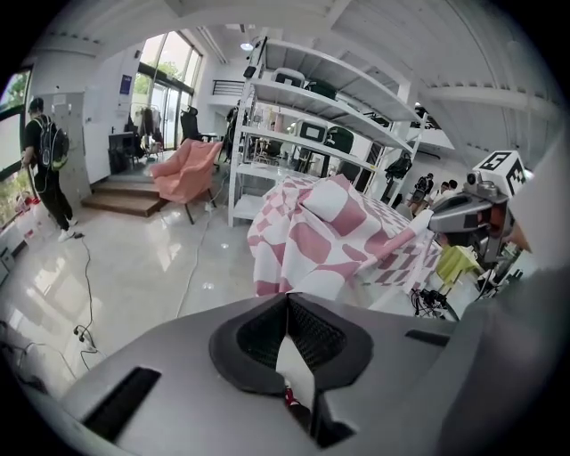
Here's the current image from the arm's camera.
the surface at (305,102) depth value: 1091 mm
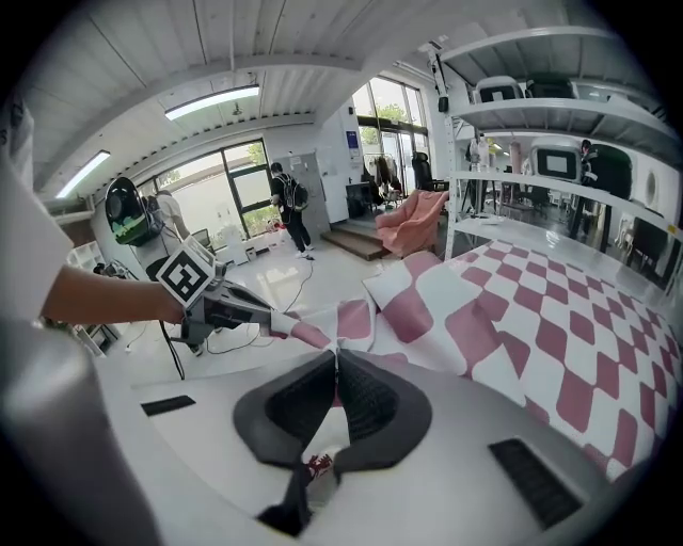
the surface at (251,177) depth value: 3142 mm
